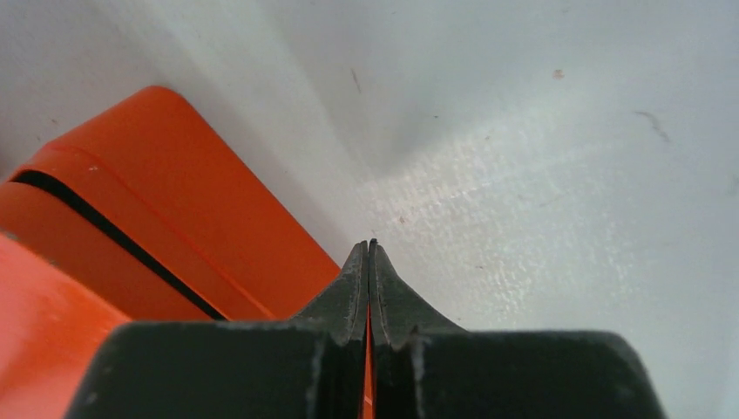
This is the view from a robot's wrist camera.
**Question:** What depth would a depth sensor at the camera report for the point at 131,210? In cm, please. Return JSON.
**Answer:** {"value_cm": 11.5}

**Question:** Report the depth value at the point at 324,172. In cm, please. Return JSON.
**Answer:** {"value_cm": 16.6}

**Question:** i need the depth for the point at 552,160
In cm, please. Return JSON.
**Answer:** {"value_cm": 14.3}

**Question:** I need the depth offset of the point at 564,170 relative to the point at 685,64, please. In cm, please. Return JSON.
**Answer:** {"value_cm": 2.9}

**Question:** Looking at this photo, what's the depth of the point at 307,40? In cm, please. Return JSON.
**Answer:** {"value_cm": 13.2}

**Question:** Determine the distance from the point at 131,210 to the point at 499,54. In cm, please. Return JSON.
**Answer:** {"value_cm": 12.8}

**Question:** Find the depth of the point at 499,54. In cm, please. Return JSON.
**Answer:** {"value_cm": 12.4}

